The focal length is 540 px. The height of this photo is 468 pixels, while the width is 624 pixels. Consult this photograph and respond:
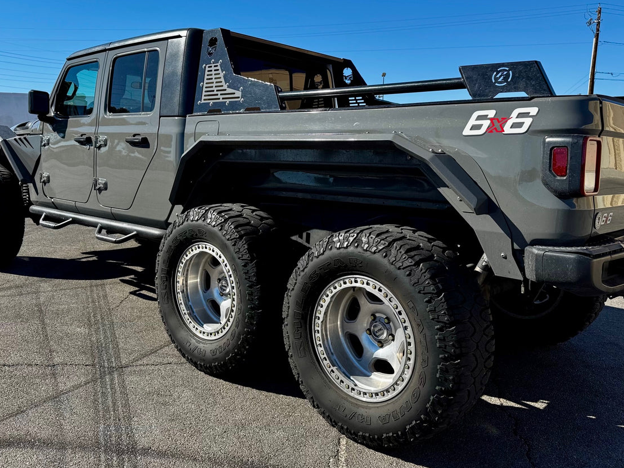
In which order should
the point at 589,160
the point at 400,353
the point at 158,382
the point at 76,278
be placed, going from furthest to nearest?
the point at 76,278
the point at 158,382
the point at 400,353
the point at 589,160

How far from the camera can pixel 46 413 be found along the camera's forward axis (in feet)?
9.24

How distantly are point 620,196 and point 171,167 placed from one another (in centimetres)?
268

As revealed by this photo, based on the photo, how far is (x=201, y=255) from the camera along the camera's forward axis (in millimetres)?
3446

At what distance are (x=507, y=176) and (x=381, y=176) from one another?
738 mm

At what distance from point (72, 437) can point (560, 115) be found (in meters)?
2.63

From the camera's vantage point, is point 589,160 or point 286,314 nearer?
point 589,160

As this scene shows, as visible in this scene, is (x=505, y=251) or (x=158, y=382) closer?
(x=505, y=251)

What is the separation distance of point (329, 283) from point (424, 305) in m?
0.56

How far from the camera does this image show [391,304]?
2.55 m

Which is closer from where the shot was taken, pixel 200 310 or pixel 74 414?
pixel 74 414

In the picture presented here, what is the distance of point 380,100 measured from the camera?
500 cm

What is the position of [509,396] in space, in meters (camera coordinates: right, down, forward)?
(1.17, 0.95, 3.27)

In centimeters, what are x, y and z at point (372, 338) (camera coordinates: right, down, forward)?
(31, 53, 276)

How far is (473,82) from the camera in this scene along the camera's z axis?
2.50m

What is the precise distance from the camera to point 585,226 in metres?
2.29

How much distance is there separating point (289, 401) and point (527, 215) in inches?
64.9

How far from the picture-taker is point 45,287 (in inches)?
199

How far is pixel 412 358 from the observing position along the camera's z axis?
2474 millimetres

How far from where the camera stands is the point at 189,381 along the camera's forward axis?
3.28 meters

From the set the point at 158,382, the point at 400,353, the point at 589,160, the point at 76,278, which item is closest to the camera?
the point at 589,160

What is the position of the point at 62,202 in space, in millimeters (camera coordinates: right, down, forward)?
(-2298, -289, 4938)

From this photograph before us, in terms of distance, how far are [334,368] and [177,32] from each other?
259 cm
